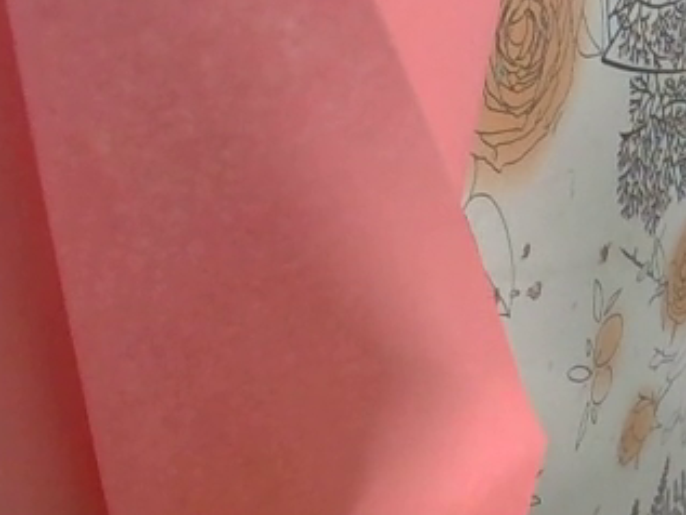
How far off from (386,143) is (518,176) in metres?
0.047

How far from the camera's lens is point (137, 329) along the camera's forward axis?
0.076m

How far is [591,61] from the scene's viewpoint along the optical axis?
5.64 inches

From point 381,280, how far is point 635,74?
0.287 feet

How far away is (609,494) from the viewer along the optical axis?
0.199m

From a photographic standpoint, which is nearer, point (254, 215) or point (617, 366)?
point (254, 215)

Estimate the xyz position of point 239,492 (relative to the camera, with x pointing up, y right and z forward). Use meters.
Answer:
(-0.024, -0.011, 0.085)

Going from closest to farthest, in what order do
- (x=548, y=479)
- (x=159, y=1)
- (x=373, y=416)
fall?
(x=159, y=1)
(x=373, y=416)
(x=548, y=479)

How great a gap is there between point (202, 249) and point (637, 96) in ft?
0.361

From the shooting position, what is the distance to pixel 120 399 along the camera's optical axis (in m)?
0.077

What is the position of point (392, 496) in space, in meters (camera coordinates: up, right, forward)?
(-0.028, 0.006, 0.100)

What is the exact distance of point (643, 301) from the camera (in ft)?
0.616

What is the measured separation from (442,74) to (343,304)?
0.036m

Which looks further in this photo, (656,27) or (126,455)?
(656,27)

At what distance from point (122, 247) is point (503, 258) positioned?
0.251 ft

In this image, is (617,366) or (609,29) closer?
(609,29)

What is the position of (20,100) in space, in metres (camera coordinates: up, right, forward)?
(0.013, -0.026, 0.068)

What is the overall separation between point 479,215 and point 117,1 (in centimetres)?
7.1

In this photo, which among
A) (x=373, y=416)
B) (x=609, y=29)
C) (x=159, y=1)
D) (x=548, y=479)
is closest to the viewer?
(x=159, y=1)

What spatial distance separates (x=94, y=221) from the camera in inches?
2.82

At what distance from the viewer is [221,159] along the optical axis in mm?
76

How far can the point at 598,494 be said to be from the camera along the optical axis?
19.4 centimetres

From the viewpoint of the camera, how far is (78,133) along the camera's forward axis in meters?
0.069
